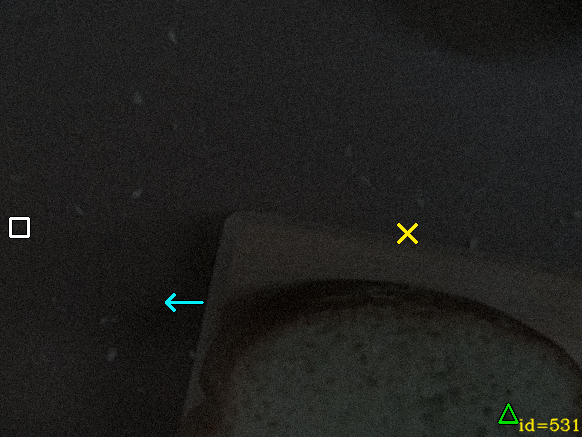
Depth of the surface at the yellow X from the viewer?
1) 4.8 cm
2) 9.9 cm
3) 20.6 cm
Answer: 3
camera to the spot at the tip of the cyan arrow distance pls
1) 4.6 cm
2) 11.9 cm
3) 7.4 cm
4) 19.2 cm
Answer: 4
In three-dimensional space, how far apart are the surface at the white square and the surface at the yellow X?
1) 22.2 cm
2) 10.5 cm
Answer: 2
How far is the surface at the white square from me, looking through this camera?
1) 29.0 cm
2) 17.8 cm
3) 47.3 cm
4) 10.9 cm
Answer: 2
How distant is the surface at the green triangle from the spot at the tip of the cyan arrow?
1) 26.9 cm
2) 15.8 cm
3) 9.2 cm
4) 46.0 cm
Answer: 3
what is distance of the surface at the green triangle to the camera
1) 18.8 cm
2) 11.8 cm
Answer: 1
